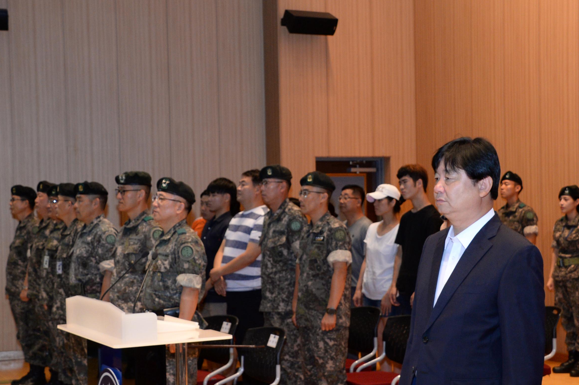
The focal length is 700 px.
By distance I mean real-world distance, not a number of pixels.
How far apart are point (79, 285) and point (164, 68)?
4366 millimetres

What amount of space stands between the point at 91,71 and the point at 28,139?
1125 millimetres

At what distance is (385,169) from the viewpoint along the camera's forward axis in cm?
944

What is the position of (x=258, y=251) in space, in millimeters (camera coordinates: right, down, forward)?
(-233, 448, 5321)

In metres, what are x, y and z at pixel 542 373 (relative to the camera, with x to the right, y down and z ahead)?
(0.72, 0.52, 1.96)

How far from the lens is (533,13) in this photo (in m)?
7.60

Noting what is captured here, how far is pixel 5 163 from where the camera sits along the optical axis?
8.16 meters

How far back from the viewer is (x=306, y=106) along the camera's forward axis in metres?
8.91

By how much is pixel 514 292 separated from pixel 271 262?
123 inches

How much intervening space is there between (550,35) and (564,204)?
1.95 metres

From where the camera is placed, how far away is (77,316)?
3.24 m

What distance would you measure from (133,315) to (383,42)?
7313 mm

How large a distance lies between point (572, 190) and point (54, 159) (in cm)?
578

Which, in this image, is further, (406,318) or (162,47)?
(162,47)

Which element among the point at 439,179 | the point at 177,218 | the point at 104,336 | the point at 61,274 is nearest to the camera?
the point at 439,179

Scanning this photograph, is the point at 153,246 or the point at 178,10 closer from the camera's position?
the point at 153,246

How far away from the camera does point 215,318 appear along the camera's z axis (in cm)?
490

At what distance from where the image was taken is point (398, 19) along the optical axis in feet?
31.1

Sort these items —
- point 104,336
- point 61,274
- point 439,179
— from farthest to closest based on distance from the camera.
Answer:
point 61,274 → point 104,336 → point 439,179

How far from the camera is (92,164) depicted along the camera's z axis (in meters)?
8.55

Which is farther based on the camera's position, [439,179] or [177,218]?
[177,218]

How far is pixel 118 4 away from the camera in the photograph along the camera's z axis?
8.76 metres

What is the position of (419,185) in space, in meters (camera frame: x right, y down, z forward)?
(0.99, -0.05, 5.29)
